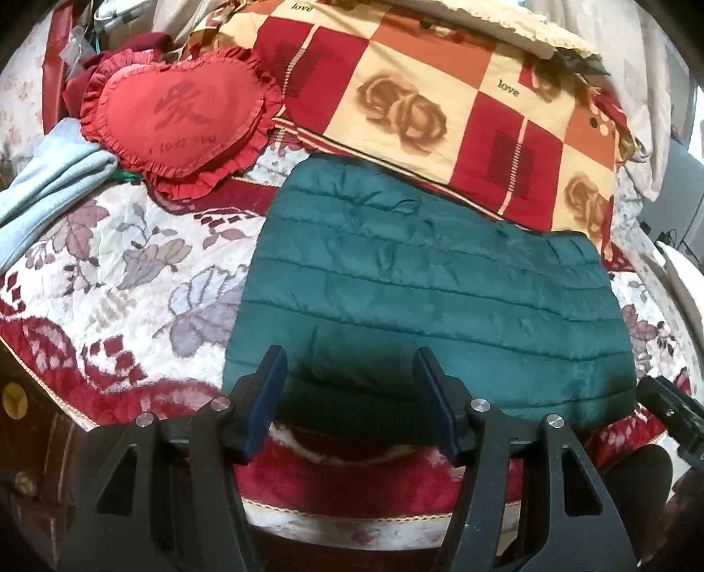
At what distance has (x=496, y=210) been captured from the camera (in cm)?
51.0

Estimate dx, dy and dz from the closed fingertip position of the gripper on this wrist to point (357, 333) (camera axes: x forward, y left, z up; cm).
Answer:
(5.0, -0.6, 0.5)

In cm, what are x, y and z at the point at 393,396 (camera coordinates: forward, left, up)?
(16.5, -2.9, -7.0)

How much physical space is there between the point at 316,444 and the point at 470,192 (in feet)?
1.728

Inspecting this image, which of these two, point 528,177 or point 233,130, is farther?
point 528,177

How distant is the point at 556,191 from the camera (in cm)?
48.3

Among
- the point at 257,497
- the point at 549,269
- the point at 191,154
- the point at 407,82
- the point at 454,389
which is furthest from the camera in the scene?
the point at 407,82

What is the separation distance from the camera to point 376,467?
0.615 ft

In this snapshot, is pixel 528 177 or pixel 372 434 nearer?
pixel 372 434

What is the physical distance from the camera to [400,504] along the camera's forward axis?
0.171 m

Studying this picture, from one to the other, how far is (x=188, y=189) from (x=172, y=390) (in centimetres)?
40.4

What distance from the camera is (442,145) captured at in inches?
18.95

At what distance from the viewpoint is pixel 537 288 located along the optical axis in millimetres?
204

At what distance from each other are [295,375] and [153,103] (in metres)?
0.559

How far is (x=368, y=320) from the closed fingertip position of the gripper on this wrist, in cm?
5.7

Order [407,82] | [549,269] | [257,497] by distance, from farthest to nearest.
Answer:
[407,82], [549,269], [257,497]

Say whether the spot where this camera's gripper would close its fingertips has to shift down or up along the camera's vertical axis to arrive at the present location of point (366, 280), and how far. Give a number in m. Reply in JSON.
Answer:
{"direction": "up", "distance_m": 0.041}

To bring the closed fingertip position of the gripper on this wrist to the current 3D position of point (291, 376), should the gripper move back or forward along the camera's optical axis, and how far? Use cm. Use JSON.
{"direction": "forward", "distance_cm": 3.7}

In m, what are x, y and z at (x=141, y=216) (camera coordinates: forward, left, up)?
(0.366, 0.368, 0.129)

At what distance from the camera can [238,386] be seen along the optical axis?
0.089 m

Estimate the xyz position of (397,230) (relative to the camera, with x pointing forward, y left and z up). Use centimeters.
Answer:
(23.1, -4.3, 5.1)

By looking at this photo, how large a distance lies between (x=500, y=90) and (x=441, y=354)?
62.1cm

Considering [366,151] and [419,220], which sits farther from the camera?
[366,151]

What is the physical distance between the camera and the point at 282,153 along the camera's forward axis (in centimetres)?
50.0

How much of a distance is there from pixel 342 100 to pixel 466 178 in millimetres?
304

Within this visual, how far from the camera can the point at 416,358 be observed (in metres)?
0.113

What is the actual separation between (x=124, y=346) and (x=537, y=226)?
0.767 m
